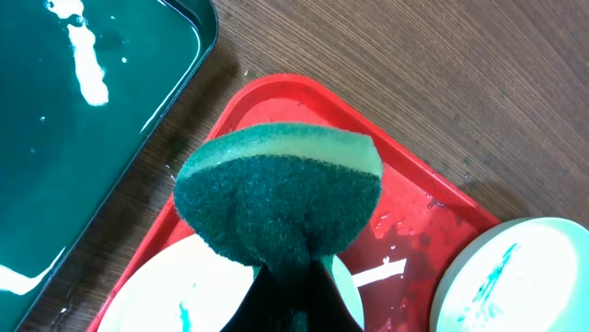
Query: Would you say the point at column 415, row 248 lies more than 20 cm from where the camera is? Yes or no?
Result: yes
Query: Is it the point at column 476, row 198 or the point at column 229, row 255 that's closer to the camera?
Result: the point at column 229, row 255
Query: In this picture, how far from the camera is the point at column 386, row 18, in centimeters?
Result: roughly 23.7 cm
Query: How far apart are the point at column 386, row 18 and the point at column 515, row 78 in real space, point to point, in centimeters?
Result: roughly 14.8 cm
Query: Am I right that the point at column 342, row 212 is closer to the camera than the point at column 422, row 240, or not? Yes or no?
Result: yes
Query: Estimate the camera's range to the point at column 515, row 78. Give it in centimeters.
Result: roughly 28.2 cm
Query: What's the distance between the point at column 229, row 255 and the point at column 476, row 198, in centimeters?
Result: roughly 27.6 cm
